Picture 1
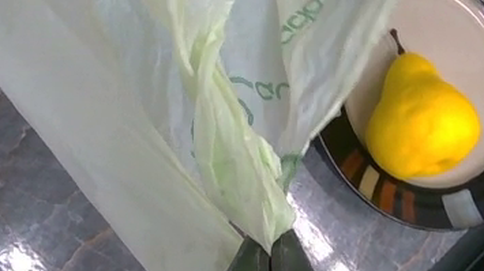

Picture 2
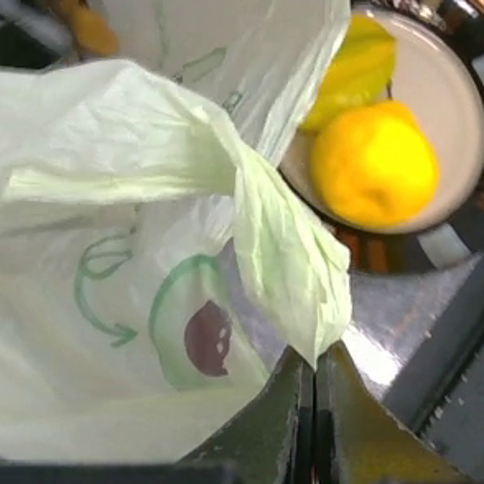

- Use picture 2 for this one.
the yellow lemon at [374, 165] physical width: 7.3 cm
